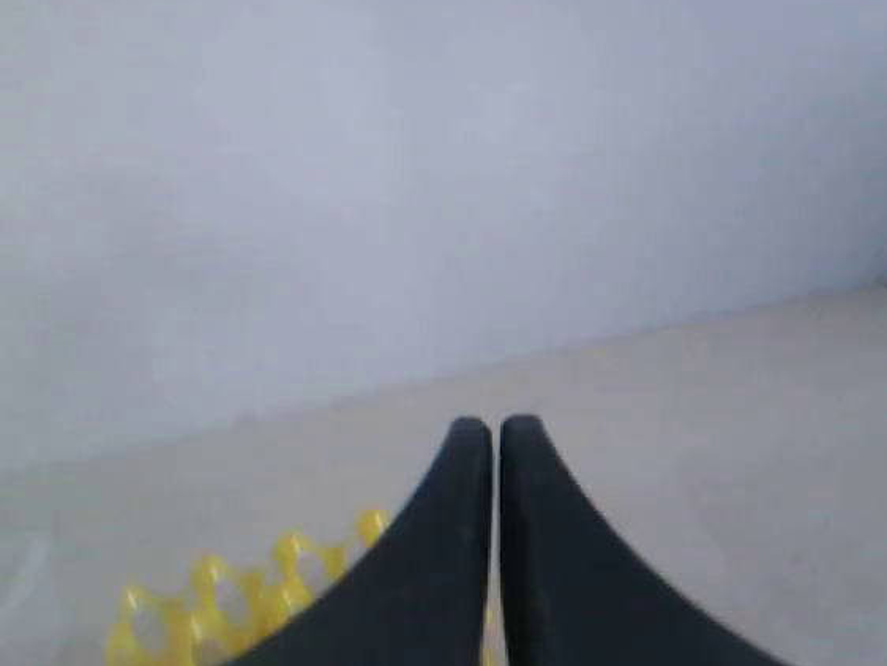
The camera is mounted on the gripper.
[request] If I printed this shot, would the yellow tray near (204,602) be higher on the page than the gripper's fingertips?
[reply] No.
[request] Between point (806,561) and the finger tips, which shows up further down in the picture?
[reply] Point (806,561).
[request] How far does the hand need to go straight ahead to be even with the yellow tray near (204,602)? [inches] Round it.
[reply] 10 in.
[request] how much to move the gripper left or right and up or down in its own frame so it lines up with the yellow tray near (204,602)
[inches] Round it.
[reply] 7 in to the left; 10 in down.
